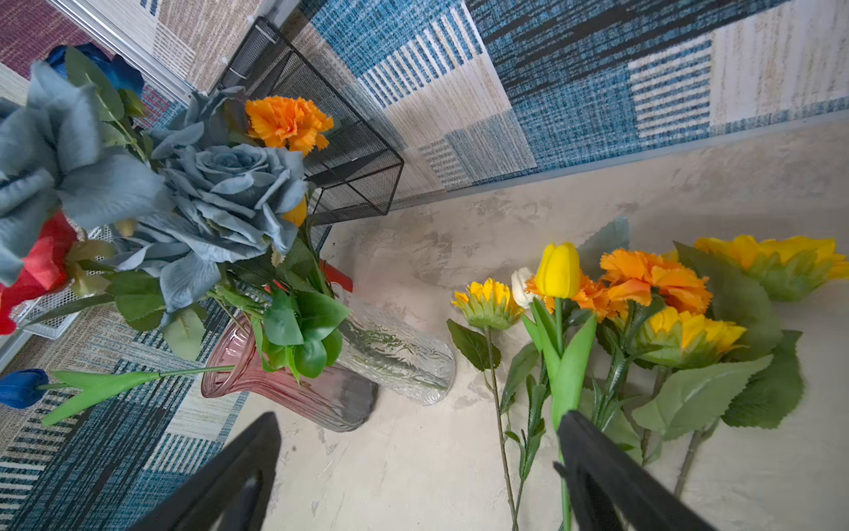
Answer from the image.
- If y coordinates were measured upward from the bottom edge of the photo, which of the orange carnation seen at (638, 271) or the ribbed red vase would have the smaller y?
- The ribbed red vase.
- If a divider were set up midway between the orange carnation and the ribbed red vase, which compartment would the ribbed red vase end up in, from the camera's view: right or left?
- Left.
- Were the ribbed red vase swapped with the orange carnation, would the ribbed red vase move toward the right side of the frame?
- Yes.
